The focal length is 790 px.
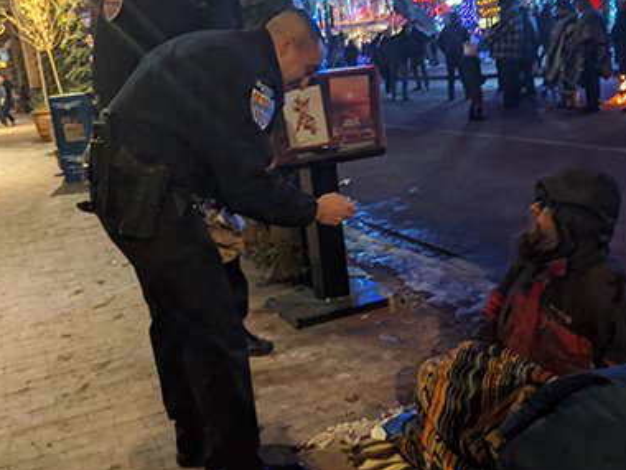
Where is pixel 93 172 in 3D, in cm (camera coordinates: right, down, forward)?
(-79, -23, 289)

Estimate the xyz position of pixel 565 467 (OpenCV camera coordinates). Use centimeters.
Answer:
(54, 50, 167)

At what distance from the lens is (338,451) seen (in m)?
3.29

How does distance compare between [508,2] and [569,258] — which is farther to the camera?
[508,2]

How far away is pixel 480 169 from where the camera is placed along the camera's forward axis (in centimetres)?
913

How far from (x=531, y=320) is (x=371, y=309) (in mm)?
2155

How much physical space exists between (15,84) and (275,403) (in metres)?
33.5

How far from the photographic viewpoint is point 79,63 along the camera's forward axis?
12656 mm

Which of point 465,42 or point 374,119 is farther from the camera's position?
point 465,42

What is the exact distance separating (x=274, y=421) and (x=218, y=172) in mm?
1412

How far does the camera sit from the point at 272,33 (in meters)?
2.87

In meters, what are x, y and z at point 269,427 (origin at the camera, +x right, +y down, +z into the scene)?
(-0.19, 0.86, 3.57)

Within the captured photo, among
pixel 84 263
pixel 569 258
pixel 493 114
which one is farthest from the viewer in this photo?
pixel 493 114

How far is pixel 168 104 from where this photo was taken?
268 cm

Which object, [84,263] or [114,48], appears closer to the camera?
[114,48]

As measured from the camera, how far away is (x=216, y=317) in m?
2.80

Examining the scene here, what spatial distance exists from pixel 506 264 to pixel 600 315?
308 cm

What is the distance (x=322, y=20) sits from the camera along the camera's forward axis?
3392 centimetres

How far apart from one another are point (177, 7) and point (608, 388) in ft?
10.0

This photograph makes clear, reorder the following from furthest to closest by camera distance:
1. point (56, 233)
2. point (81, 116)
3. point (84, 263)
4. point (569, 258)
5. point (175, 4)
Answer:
point (81, 116) > point (56, 233) > point (84, 263) > point (175, 4) > point (569, 258)

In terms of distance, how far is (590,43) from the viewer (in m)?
11.7

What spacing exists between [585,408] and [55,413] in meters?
3.02

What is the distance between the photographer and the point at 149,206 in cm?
269
